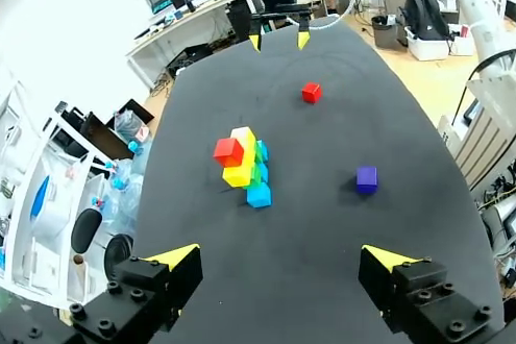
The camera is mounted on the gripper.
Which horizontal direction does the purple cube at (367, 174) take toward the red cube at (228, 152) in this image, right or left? Left.
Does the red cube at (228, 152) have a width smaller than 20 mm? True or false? False.
